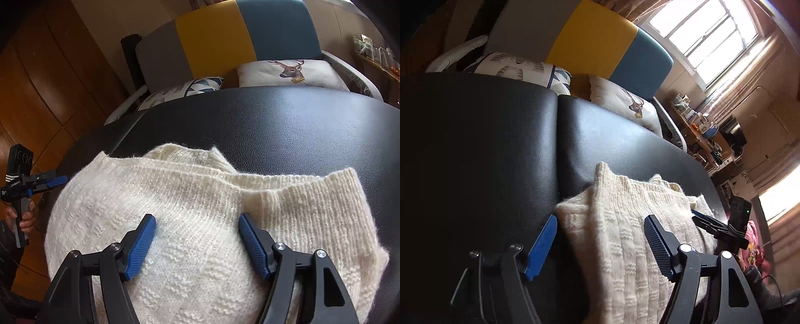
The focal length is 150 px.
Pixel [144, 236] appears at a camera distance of 8.9 cm.
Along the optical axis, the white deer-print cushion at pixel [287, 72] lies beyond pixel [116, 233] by 30.6 cm.
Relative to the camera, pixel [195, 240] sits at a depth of 10.0 cm.
